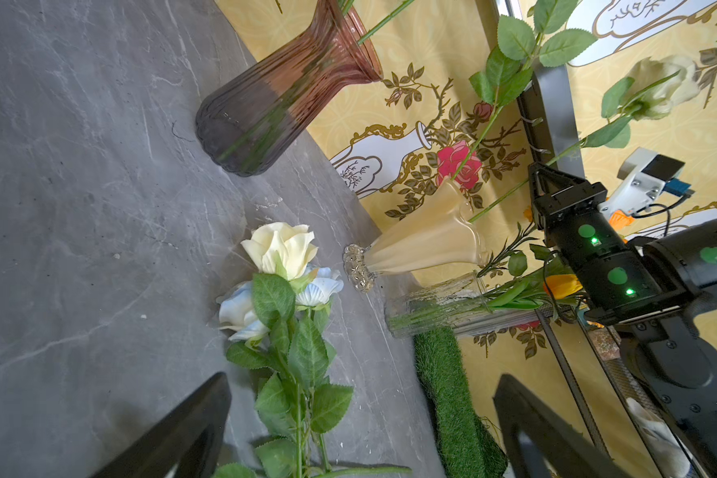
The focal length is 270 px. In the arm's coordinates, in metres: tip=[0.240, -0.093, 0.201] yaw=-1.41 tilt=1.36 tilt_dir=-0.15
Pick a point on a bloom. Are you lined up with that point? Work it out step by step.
Bloom: pixel (279, 243)
Going straight down, the gripper lands at: (116, 440)
Offset right in the picture ~ 0.040 m
Offset up in the picture ~ 0.153 m
Picture right, in the arm's axes = (cos(yaw), sin(yaw)) = (cos(-1.41), sin(-1.41)) = (0.160, -0.987)
Picture up, in the arm's axes = (-sin(yaw), cos(yaw)) = (0.987, 0.160)
Move = offset right * picture right + offset up * picture up = 0.040 * (0.160, -0.987) + 0.153 * (0.987, 0.160) = (0.157, -0.015) m
New position = tip + move = (0.240, -0.093) + (0.157, -0.015) = (0.397, -0.108) m
Distance to move = sqrt(0.157**2 + (-0.015)**2) = 0.158 m
Lined up (within 0.02 m)? 0.158 >= 0.02, so no
